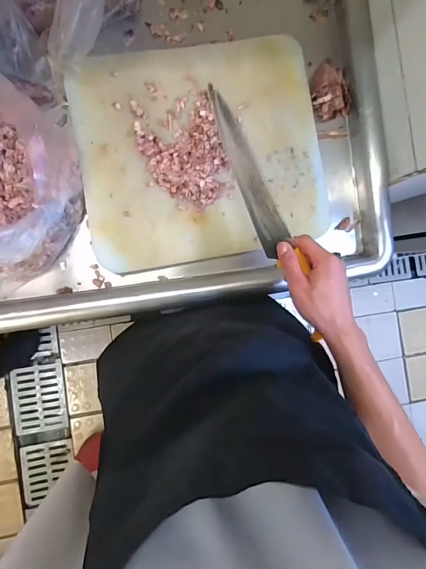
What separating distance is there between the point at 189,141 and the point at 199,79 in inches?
4.17

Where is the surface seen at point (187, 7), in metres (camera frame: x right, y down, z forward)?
(-0.043, -0.471, 0.541)

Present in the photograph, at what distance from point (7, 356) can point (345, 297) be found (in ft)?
4.262

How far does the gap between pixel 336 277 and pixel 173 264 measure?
244 millimetres

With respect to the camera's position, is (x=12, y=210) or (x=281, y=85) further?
(x=281, y=85)

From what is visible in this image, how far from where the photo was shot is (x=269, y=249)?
1.554 ft

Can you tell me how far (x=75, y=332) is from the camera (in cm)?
134.1

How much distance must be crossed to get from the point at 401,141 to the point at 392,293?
3.451 ft

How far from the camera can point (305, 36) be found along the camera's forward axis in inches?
22.82

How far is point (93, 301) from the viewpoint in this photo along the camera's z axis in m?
0.546

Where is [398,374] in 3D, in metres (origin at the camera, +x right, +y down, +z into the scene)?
(0.785, 0.374, 1.485)

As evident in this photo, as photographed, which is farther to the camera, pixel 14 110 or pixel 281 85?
pixel 281 85

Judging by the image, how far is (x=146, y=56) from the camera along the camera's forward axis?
1.705 ft

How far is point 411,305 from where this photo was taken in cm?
146.9

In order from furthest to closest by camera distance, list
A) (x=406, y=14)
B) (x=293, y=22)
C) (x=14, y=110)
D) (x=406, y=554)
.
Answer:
(x=293, y=22) > (x=406, y=14) > (x=14, y=110) > (x=406, y=554)

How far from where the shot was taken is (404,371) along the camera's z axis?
4.844 feet

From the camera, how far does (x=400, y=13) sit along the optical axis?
0.499 metres

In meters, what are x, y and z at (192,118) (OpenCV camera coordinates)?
(-0.035, -0.270, 0.530)

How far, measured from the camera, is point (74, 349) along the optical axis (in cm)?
134.1

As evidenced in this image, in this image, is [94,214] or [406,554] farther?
[94,214]

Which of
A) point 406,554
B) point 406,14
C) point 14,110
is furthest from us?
point 406,14

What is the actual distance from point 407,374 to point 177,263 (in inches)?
53.01

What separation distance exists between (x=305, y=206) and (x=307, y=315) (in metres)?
0.214
